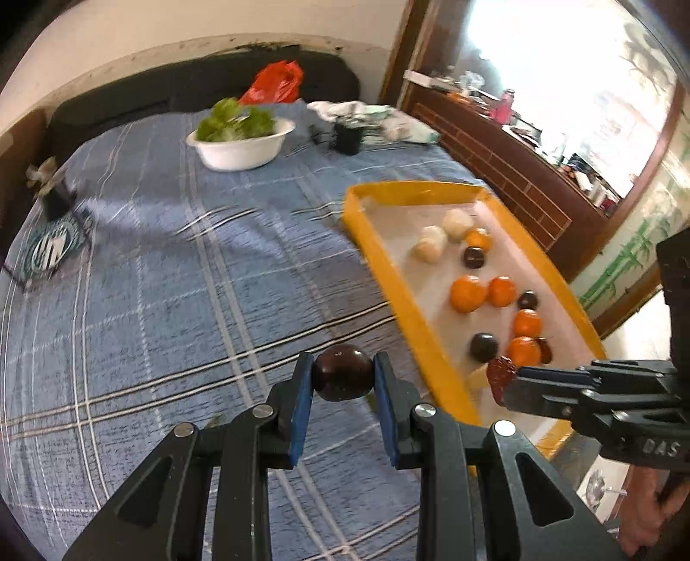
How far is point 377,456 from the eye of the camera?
157mm

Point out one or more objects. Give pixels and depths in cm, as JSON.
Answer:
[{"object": "dark round plum", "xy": [343, 374], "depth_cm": 10.9}, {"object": "red bag", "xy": [276, 82], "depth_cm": 77.5}, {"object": "black cup", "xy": [347, 137], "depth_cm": 38.9}, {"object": "yellow tray", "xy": [401, 298], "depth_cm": 21.2}]

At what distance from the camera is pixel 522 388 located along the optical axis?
0.355 ft

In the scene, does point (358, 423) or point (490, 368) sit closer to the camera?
point (490, 368)

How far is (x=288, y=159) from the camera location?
0.36 meters

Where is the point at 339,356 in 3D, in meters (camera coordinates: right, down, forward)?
(-0.002, 0.028, 0.112)

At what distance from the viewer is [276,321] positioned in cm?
21.0

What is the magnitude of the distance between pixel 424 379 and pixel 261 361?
0.424 feet

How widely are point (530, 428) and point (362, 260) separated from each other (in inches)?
9.48

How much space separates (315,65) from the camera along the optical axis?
1.07 meters

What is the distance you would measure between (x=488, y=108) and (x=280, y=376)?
1306mm

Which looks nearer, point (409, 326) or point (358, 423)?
point (358, 423)

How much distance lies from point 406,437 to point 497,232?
367 millimetres

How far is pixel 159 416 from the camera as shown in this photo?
0.461 ft

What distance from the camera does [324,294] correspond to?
23.5 cm

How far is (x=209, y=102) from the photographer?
95.4 centimetres

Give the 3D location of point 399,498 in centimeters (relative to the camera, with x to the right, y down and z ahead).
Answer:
(3.7, 14.0, 13.6)

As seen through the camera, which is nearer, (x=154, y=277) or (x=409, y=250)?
(x=154, y=277)
